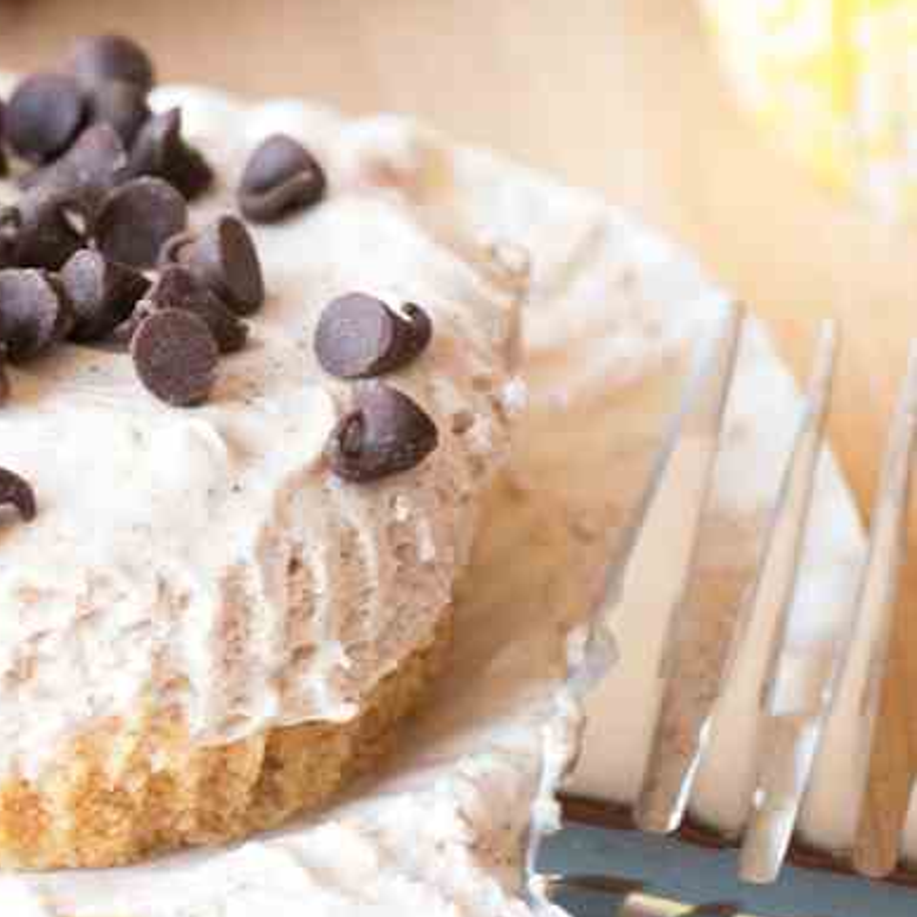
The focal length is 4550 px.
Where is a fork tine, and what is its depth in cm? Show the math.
Pixel: (752, 660)
Endpoints: (748, 878), (828, 324)
Span in the image = √((828 − 748)² + (878 − 324)²) = 560 px
Physical span ≈ 3.7 cm
Distance = focal length × physical span ÷ span in the image = 4550 × 3.7 ÷ 560 = 30.1 cm
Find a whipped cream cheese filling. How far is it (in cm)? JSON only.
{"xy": [109, 473], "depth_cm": 29.2}
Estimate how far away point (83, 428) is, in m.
0.294
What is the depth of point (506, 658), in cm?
31.9
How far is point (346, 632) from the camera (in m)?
0.297
